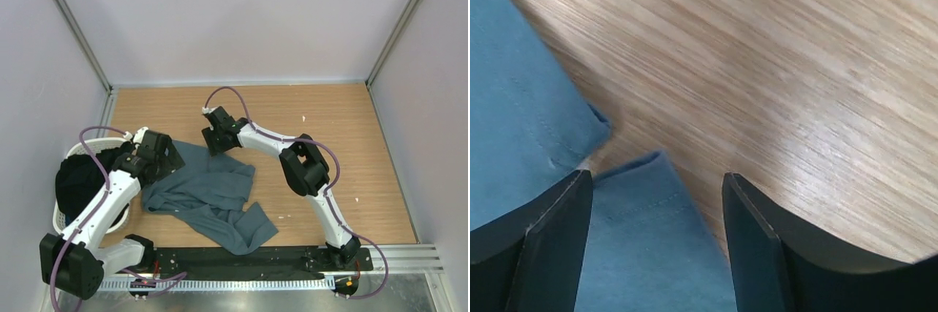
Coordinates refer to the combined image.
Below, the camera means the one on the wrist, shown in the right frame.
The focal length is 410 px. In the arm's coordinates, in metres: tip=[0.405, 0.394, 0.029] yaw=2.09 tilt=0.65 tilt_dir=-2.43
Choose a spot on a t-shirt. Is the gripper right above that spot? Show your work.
T-shirt: at (640, 279)
Going straight down, the gripper lands at: (656, 176)
Offset right in the picture ≈ -0.007 m
Offset up in the picture ≈ -0.046 m
Picture right, in the arm's axes = (cos(yaw), sin(yaw)) = (cos(2.09), sin(2.09)) = (-0.496, 0.868)
Picture up, in the arm's axes = (-sin(yaw), cos(yaw)) = (-0.868, -0.496)
Move = offset right · picture right + offset up · picture up = -0.007 · (-0.496, 0.868) + (-0.046) · (-0.868, -0.496) = (0.043, 0.017) m
Goal = tip + move = (0.405, 0.394) + (0.043, 0.017) = (0.448, 0.411) m
Distance to move = √(0.043² + 0.017²) = 0.046 m
Lined up (within 0.02 m)? 0.046 ≥ 0.02, so no
